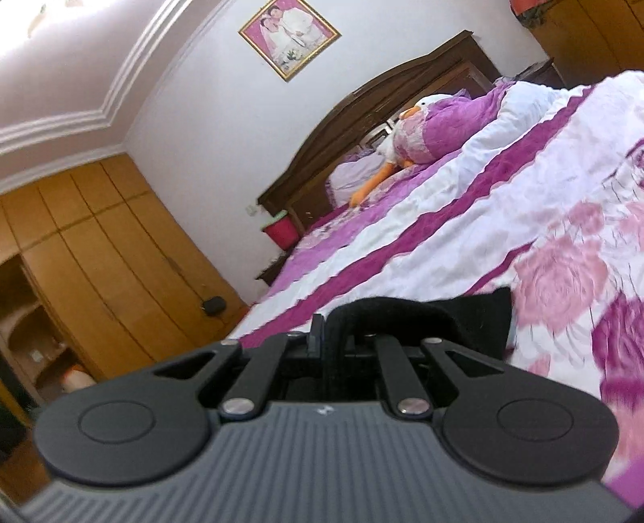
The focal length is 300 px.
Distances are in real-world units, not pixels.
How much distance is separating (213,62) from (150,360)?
8.125ft

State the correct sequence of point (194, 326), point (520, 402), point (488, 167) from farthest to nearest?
point (194, 326) > point (488, 167) > point (520, 402)

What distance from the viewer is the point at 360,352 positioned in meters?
0.092

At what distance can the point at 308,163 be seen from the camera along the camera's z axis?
2210mm

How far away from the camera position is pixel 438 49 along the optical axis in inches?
64.32

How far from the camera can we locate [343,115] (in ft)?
6.630

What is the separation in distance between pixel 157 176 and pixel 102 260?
114.0 cm

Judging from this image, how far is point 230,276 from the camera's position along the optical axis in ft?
9.585

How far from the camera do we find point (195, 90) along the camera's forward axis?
7.302 feet

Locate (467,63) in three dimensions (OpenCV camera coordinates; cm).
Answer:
(95.7, -126.7, 159.2)

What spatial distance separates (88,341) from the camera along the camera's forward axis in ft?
4.971

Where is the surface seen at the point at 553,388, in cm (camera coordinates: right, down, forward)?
(5.4, 3.3, 5.0)

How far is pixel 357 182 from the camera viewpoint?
1942 millimetres

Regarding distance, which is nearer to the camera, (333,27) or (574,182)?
(574,182)

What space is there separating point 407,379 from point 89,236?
2695 mm

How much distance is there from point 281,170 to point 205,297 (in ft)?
4.405

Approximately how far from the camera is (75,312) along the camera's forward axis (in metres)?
1.527

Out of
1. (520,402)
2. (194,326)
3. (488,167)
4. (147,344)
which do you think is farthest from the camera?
(194,326)

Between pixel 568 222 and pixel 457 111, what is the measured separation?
0.788 metres

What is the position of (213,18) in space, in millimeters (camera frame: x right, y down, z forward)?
(-989, -2015, 1896)

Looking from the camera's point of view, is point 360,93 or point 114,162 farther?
point 114,162

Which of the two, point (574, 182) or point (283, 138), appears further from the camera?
point (283, 138)

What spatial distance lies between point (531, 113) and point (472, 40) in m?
1.524
